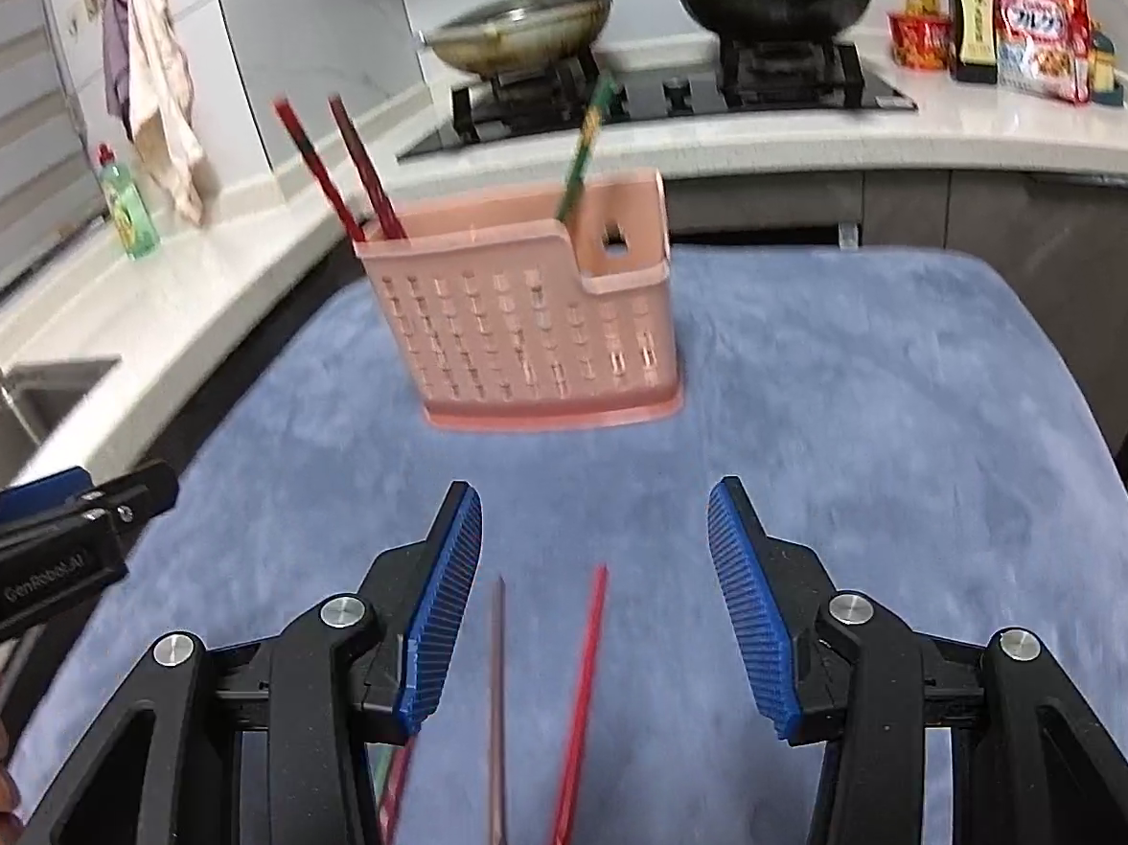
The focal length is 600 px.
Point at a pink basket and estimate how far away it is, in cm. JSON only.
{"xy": [523, 323], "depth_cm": 35.2}
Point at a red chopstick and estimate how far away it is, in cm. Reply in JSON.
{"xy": [284, 106], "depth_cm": 27.8}
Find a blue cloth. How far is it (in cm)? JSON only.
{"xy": [896, 418], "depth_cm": 34.6}
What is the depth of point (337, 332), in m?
0.553
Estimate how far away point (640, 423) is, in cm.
38.8
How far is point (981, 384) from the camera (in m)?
0.350
